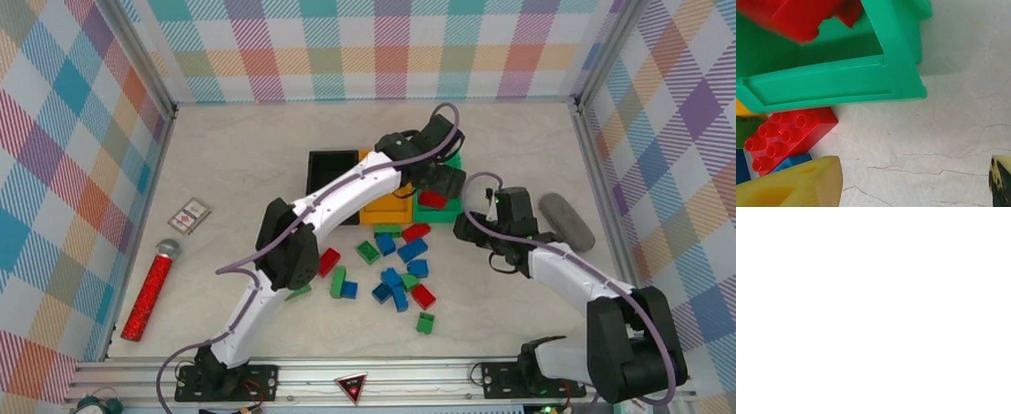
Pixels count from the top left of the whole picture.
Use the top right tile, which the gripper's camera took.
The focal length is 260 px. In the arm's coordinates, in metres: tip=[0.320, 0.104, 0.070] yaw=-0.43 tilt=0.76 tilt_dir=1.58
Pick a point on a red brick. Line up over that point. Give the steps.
Red brick: at (790, 136)
Spot straight below the gripper: (954, 154)
Error right in the picture ≈ -0.102 m
Error up in the picture ≈ 0.011 m
Picture right, in the arm's axes = (cos(yaw), sin(yaw)) = (cos(-0.43), sin(-0.43)) = (0.909, -0.417)
Picture up, in the arm's axes = (-sin(yaw), cos(yaw)) = (0.417, 0.909)
Move = error right * picture right + error up * picture up = -0.102 * (0.909, -0.417) + 0.011 * (0.417, 0.909) = (-0.088, 0.053) m
Target = tip + move = (0.320, 0.104) + (-0.088, 0.053) = (0.232, 0.157) m
Length of the move = sqrt((-0.088)^2 + 0.053^2) = 0.103 m
Lined up already (within 0.02 m)? 0.103 >= 0.02, so no
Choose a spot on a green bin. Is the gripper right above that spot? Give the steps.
Green bin: at (891, 39)
Spot straight below the gripper: (954, 154)
Error right in the picture ≈ -0.009 m
Error up in the picture ≈ 0.051 m
Picture right, in the arm's axes = (cos(yaw), sin(yaw)) = (cos(-0.43), sin(-0.43)) = (0.909, -0.417)
Picture up, in the arm's axes = (-sin(yaw), cos(yaw)) = (0.417, 0.909)
Move = error right * picture right + error up * picture up = -0.009 * (0.909, -0.417) + 0.051 * (0.417, 0.909) = (0.013, 0.050) m
Target = tip + move = (0.320, 0.104) + (0.013, 0.050) = (0.333, 0.154) m
Length of the move = sqrt(0.013^2 + 0.050^2) = 0.052 m
Lined up (within 0.02 m)? 0.052 >= 0.02, so no
